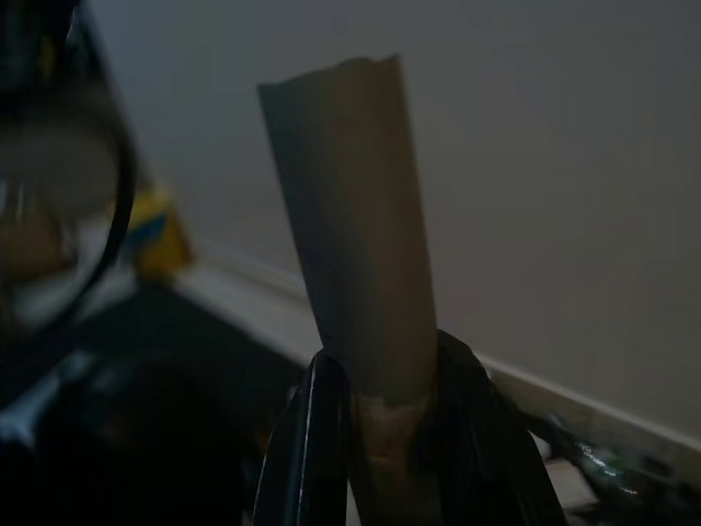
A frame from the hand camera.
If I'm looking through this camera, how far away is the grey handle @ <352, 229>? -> The grey handle @ <352, 229> sits 6.5cm from the camera.
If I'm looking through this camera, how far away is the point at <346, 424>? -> The point at <346, 424> sits 7.1cm from the camera.
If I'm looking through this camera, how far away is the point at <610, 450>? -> The point at <610, 450> sits 75.4cm from the camera.
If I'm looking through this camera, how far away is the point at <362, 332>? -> The point at <362, 332> sits 7.2cm from the camera.
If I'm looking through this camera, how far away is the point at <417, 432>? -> The point at <417, 432> sits 7.9cm from the camera.
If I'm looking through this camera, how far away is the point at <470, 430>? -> The point at <470, 430> sits 6.8cm from the camera.
